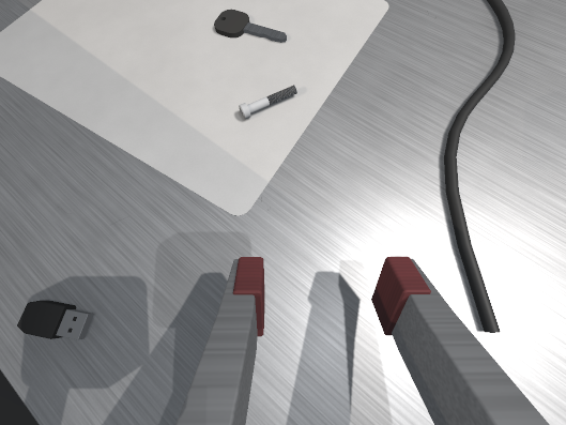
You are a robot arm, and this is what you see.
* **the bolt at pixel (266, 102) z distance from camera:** 0.164 m.
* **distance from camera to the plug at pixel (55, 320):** 0.119 m.
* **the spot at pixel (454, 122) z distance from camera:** 0.158 m.
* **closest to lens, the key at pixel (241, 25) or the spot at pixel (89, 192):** The spot at pixel (89, 192).
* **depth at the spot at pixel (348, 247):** 0.137 m.
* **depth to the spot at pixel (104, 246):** 0.140 m.
